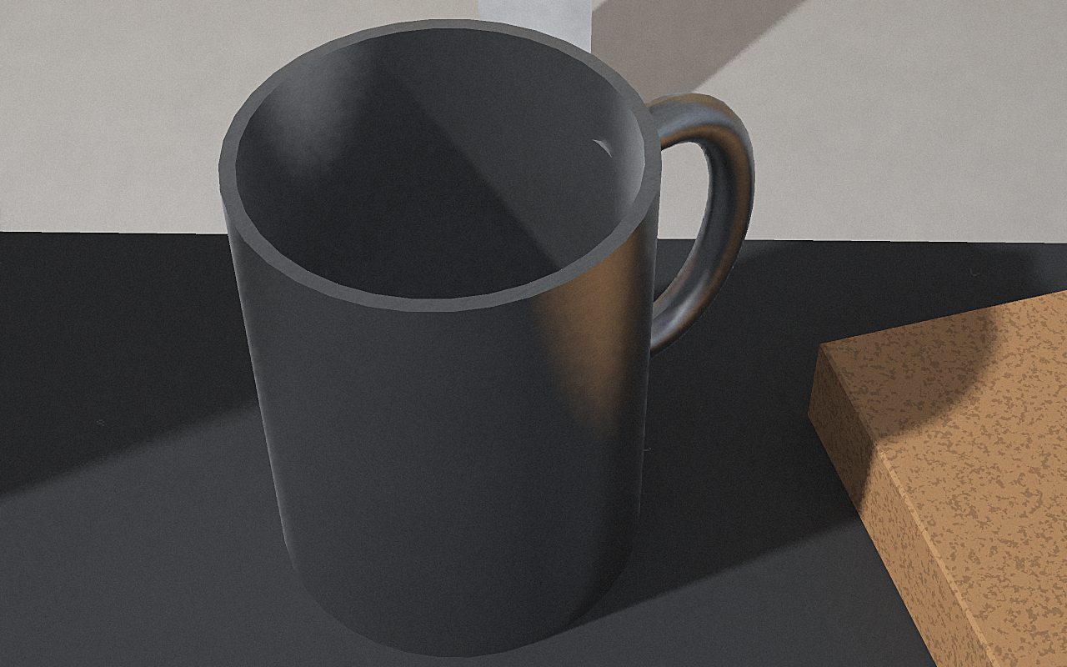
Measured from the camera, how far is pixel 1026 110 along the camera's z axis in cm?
187.2

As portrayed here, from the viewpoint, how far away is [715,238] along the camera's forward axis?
37.4 centimetres

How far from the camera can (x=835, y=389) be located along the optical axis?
14.92 inches

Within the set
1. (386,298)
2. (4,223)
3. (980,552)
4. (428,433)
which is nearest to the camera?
(386,298)

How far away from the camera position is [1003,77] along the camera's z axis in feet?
6.266

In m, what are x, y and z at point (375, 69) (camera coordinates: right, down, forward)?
(-0.031, -0.051, 0.338)

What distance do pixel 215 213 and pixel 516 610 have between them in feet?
4.810

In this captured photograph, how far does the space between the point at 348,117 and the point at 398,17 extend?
5.521 ft

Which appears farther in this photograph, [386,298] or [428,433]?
[428,433]

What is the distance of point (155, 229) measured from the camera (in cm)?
175.2

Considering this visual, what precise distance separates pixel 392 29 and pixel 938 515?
145 mm

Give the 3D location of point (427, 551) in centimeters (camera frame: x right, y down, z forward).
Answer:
(-2.0, 4.2, 33.1)

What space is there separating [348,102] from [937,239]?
1464 millimetres

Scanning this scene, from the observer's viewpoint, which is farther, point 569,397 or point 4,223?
point 4,223

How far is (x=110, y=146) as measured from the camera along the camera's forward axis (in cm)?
184.0

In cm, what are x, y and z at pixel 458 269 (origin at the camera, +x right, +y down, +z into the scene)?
(-1.7, -1.4, 38.2)

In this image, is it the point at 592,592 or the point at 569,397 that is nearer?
the point at 569,397

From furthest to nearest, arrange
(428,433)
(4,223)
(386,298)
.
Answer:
(4,223), (428,433), (386,298)

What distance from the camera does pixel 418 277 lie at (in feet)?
1.254

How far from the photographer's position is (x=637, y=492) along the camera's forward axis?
363 mm

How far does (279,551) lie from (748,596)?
101 millimetres

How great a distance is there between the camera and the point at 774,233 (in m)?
1.743
